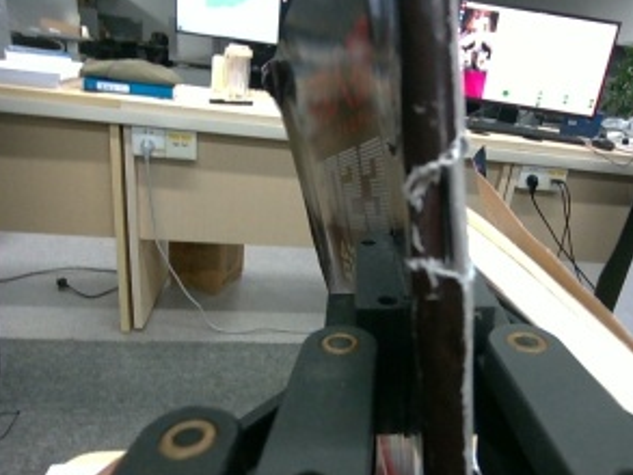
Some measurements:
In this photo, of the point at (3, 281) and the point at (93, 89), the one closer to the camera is the point at (93, 89).
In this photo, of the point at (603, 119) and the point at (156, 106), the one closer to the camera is the point at (156, 106).
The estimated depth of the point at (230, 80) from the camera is 5.3 ft.
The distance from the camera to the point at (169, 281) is 6.1 ft.
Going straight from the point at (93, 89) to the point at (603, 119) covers 6.1 ft.
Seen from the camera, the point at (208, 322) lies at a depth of 5.5 ft.
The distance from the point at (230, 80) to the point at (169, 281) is 2.6 ft.
